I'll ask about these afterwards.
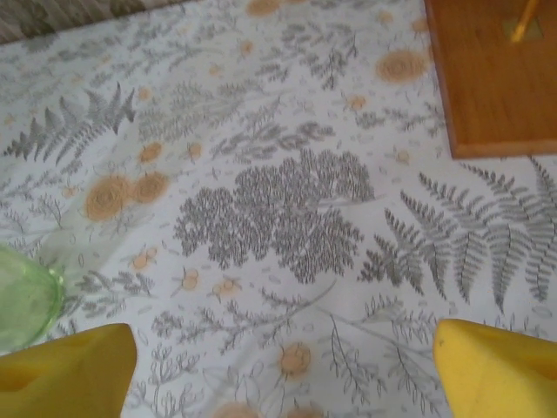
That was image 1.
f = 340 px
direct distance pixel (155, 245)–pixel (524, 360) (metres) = 0.25
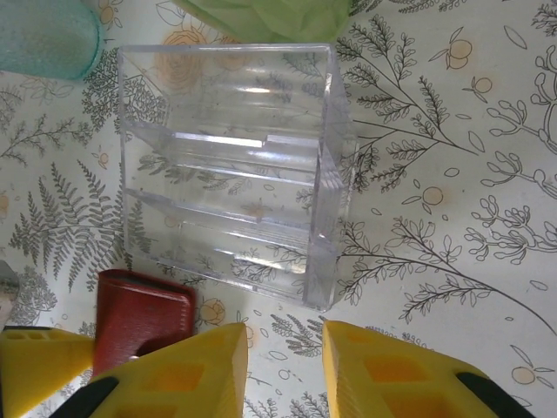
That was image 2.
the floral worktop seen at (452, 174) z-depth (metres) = 0.16
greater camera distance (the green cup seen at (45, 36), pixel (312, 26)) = green cup seen at (45, 36)
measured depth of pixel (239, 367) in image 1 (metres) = 0.21
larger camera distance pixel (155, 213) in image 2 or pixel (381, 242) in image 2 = pixel (155, 213) in image 2
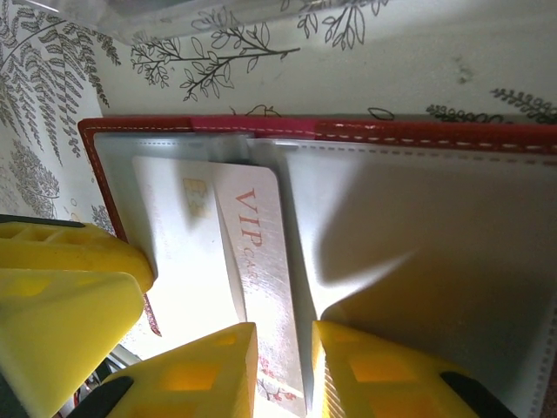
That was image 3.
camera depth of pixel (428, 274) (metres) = 0.07
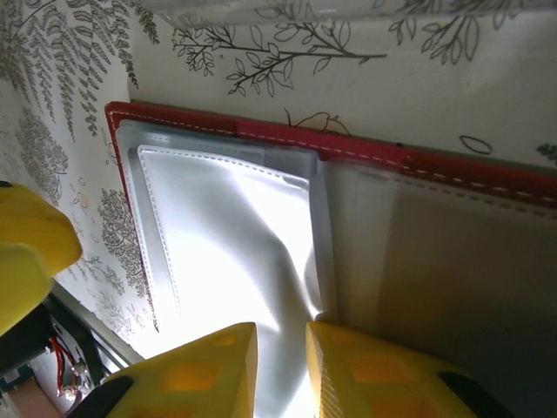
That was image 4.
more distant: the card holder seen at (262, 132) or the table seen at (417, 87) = card holder
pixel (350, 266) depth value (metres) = 0.08
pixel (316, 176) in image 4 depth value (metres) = 0.07
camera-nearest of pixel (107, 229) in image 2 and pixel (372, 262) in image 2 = pixel (372, 262) in image 2
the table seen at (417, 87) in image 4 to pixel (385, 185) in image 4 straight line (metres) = 0.02
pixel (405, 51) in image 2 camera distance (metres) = 0.17
